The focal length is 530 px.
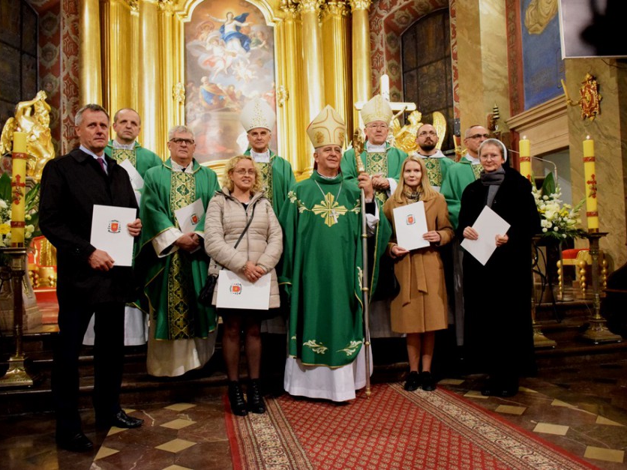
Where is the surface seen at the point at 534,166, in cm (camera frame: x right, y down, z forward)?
(357, -111, 853)

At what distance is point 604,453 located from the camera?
2.52 metres

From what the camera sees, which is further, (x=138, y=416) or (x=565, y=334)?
(x=565, y=334)

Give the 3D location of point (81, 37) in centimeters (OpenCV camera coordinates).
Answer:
(-415, -353, 953)

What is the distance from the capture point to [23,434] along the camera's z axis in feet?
10.0

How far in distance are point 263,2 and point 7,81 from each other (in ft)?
16.4

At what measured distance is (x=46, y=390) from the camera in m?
3.50

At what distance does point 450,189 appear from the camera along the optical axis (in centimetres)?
422

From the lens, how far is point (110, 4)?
32.6 ft

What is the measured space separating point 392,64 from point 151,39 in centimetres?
490

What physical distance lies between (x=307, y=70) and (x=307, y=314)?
25.7 ft

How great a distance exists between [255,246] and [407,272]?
43.5 inches

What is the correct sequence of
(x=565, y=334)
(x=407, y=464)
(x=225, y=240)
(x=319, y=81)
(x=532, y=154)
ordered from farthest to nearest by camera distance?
(x=319, y=81)
(x=532, y=154)
(x=565, y=334)
(x=225, y=240)
(x=407, y=464)

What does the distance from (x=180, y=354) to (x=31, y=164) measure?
627cm

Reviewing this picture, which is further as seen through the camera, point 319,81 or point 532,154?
point 319,81

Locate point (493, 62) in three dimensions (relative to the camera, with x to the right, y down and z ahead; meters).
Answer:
(3.00, -2.87, 8.79)

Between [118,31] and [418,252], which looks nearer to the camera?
[418,252]

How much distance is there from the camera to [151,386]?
3.63m

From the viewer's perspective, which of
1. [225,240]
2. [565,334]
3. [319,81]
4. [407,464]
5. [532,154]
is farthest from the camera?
[319,81]

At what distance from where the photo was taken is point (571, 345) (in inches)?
182

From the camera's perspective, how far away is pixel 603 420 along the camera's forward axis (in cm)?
299

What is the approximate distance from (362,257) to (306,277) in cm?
41

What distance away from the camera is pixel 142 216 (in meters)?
3.55
